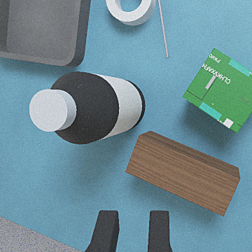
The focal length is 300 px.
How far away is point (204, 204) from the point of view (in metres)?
0.287

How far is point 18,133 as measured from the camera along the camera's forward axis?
40.7cm

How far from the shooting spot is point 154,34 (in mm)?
336

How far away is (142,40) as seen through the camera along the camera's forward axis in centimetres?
34.2

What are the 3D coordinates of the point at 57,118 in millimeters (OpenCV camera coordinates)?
(-47, -5, 217)

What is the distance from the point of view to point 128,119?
11.72 inches

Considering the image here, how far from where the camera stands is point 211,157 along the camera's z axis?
323 millimetres

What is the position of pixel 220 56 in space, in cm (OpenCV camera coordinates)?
(8.8, -6.4, 26.9)

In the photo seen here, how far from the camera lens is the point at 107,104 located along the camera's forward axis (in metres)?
0.248

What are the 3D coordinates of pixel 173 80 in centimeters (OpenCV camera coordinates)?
(5.4, -5.2, 33.4)

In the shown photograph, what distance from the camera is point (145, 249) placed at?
364 millimetres

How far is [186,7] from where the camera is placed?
322mm
